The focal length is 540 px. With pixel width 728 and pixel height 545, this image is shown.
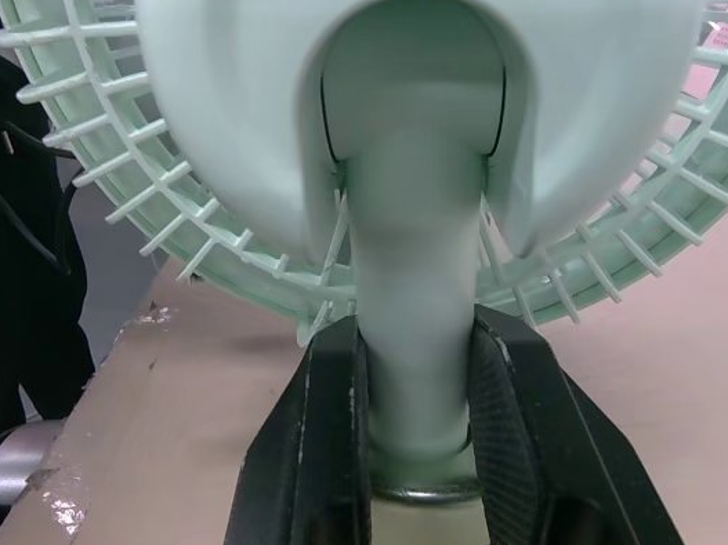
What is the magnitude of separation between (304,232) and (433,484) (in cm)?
5.5

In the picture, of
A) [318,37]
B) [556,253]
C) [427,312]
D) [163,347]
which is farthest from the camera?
[163,347]

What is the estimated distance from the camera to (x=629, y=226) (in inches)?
4.12

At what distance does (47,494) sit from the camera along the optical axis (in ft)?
0.65

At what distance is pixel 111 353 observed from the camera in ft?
0.86

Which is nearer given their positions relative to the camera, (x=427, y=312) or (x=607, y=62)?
(x=607, y=62)

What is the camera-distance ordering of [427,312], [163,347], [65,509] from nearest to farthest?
[427,312] < [65,509] < [163,347]

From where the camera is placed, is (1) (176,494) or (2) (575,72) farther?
(1) (176,494)

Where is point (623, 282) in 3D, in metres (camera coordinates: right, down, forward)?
(0.053, 0.002, 0.110)

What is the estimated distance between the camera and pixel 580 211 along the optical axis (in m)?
0.06

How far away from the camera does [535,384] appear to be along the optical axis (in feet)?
0.22

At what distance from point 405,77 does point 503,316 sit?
0.04 metres

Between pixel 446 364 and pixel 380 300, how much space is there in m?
0.01

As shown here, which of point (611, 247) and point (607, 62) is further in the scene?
point (611, 247)

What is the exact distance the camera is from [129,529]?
18.4 centimetres

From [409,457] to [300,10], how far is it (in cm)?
7.0

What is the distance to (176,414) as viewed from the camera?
0.746 feet

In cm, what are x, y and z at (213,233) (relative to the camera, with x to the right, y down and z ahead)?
(-2.9, -0.7, 10.4)

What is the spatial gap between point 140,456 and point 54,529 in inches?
1.43

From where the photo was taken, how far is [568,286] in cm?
11.1

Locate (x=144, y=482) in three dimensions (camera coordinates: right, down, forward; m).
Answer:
(-0.083, 0.079, 0.200)

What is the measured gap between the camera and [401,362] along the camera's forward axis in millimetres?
82

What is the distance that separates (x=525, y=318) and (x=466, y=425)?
0.03m
